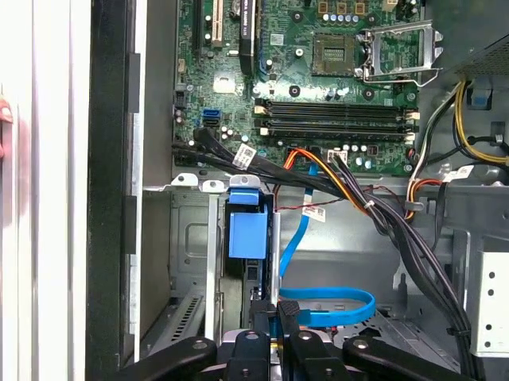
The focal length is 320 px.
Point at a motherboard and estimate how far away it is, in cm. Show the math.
Pixel: (280, 75)
Edges: (177, 78), (418, 88)
Apparent size = √((418 - 177)² + (88 - 78)²) = 241 px
Physical size ≈ 24.5 cm
Depth = focal length × physical size / apparent size = 320 × 24.5 / 241 = 32.5 cm
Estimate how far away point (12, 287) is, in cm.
34.4
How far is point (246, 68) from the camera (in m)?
0.278
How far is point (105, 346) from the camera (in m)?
0.167
